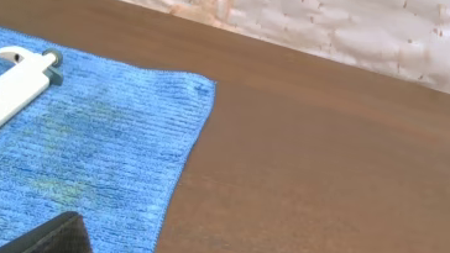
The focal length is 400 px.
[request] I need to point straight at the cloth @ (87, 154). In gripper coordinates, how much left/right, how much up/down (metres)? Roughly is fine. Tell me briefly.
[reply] Shift 0.16 m to the left and 0.12 m down.
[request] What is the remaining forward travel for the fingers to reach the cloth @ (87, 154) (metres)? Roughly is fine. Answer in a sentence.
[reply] Only counting the approach direction, the cloth @ (87, 154) is forward of the fingertip plane by 0.19 m.
